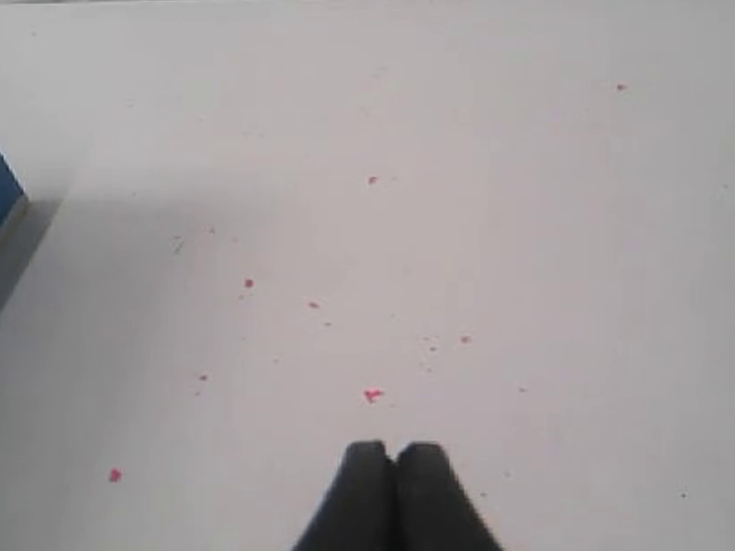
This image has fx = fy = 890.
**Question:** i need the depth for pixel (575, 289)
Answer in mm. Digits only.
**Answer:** 497

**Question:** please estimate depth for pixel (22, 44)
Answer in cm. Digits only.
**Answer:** 78.2

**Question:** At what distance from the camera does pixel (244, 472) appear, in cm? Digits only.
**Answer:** 44.8

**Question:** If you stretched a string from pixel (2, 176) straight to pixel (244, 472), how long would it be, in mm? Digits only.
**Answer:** 280

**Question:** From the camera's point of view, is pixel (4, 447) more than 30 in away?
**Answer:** No

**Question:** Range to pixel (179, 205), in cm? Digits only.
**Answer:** 59.9

